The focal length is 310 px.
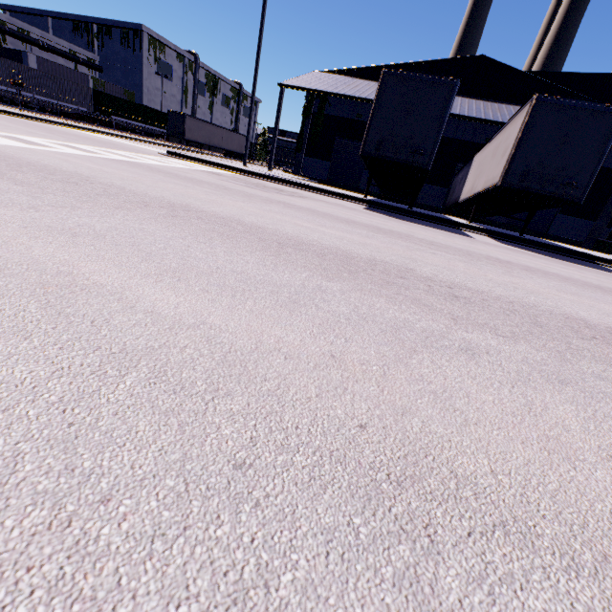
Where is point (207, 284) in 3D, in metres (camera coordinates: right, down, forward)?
(-0.65, -0.14, 2.00)

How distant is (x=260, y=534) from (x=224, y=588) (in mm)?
125

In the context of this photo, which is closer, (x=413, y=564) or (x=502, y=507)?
(x=413, y=564)

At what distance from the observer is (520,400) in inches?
60.5

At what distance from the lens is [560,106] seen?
31.7ft

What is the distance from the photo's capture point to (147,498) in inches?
29.5

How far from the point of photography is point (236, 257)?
2668mm

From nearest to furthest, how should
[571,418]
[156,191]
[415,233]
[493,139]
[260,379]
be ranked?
1. [260,379]
2. [571,418]
3. [156,191]
4. [415,233]
5. [493,139]

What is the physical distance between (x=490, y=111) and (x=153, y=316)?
81.4ft

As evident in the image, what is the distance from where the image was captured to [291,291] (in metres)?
2.22

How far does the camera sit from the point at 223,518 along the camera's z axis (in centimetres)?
74

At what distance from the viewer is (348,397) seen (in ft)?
4.16

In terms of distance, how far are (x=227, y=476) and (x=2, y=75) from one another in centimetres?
4656

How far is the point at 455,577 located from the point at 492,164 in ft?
49.5

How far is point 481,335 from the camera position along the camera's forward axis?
2.24 metres

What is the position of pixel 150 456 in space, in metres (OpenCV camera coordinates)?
(-0.43, 0.42, 0.85)

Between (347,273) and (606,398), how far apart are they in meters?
2.00

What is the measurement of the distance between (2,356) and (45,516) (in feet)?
2.26

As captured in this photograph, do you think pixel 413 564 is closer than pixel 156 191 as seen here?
Yes

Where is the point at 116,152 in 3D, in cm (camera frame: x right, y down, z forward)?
(-660, -534, 1064)

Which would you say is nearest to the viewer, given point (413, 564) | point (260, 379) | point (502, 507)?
point (413, 564)

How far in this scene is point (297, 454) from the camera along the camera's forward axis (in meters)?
0.96

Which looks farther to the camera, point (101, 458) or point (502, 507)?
point (502, 507)
